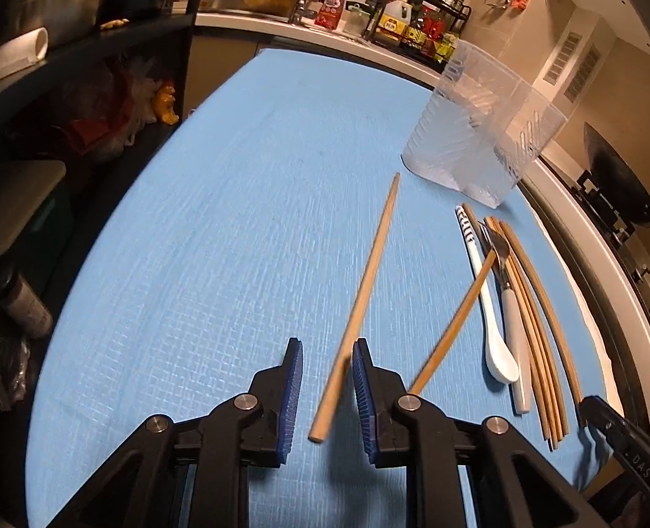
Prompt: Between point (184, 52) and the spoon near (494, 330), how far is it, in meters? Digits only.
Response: 0.983

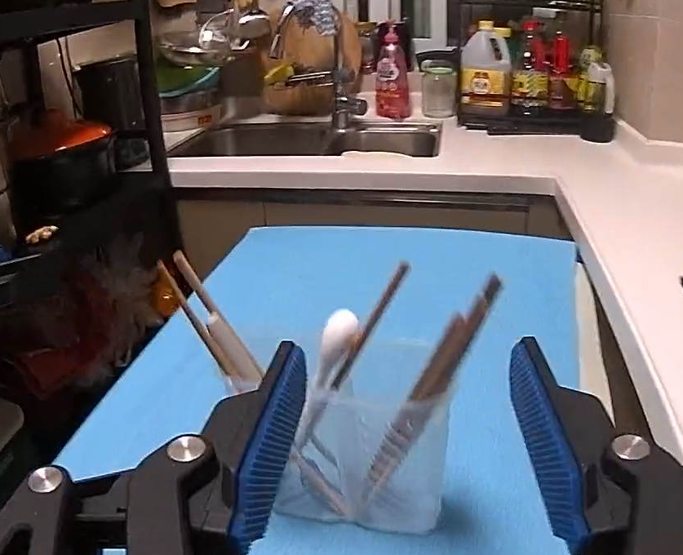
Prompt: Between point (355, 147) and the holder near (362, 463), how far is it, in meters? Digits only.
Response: 1.038

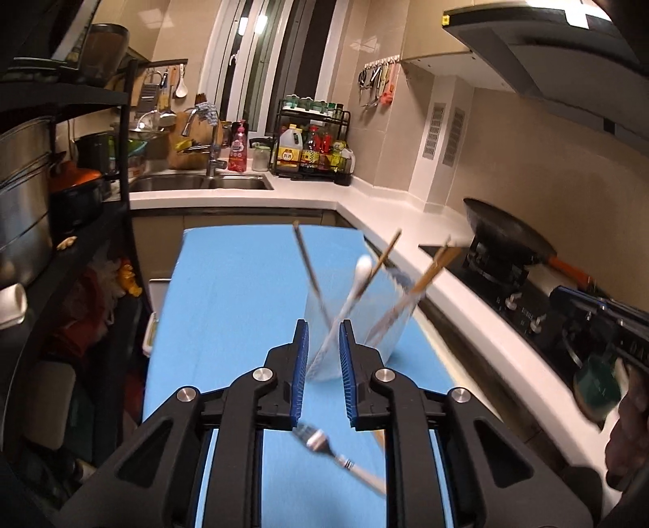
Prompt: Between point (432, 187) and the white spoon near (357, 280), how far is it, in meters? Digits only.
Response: 0.966

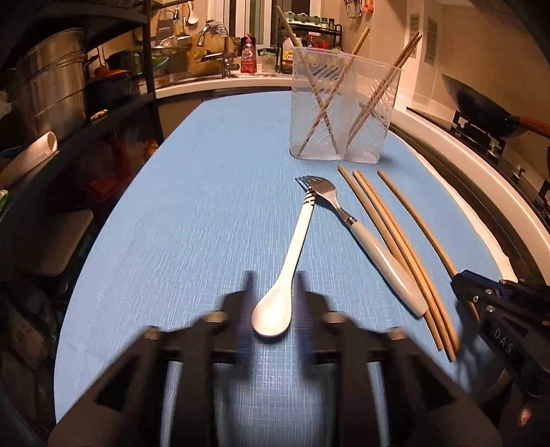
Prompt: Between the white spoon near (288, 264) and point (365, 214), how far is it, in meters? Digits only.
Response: 0.103

